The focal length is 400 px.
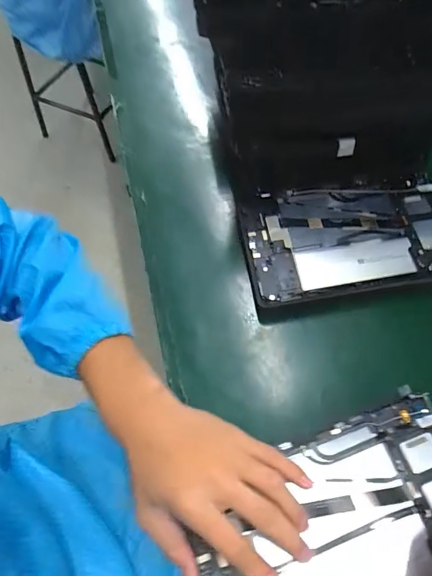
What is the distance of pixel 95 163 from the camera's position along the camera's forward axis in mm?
1723

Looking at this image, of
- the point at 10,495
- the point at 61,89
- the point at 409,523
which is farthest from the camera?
the point at 61,89

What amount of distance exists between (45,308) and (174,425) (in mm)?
150

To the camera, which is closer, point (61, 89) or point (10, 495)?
point (10, 495)

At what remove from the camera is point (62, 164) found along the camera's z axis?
180.9cm

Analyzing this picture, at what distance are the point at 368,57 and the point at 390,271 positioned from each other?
0.213 m

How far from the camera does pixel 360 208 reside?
18.70 inches

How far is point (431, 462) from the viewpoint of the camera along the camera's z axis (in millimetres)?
309

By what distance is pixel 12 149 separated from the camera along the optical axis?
184.8 cm

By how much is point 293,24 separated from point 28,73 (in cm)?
149.8

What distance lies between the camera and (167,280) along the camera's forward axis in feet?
1.571

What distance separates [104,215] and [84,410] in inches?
55.83

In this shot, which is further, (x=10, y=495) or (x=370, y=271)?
(x=370, y=271)

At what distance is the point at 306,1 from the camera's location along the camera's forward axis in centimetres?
36.8

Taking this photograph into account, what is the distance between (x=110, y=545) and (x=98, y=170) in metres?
1.536

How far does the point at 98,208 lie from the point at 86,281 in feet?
5.040

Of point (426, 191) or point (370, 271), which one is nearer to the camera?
point (370, 271)

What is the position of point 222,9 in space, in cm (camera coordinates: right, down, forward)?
(1.0, -24.3, 39.3)

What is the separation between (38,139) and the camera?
1.781 m

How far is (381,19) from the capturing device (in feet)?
1.243

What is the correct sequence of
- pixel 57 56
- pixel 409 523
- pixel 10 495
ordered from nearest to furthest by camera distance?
pixel 10 495 → pixel 409 523 → pixel 57 56

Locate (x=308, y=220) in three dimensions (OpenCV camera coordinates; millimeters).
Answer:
(110, -75, 467)

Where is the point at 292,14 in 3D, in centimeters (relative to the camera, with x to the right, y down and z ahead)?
(7.1, -23.6, 37.8)
